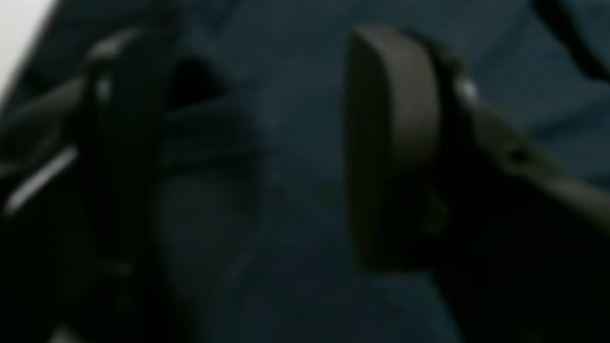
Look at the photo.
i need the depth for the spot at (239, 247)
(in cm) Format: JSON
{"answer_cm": 19.1}
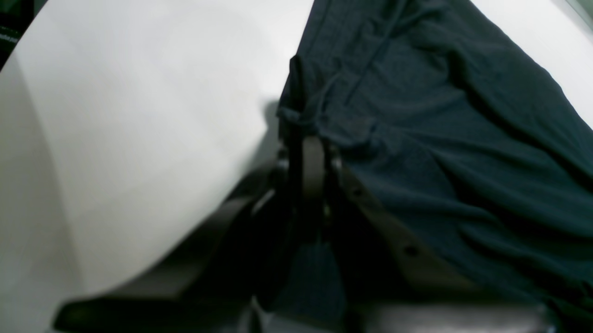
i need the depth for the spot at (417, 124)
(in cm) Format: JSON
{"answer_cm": 25.0}
